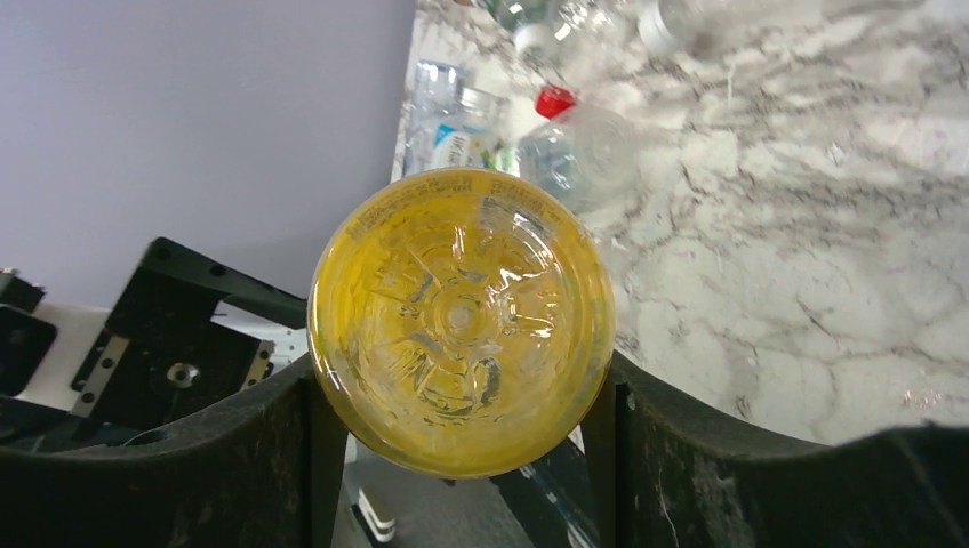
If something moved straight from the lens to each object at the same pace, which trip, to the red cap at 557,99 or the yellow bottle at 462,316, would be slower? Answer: the red cap
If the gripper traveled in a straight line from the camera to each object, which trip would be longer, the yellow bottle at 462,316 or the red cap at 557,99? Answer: the red cap
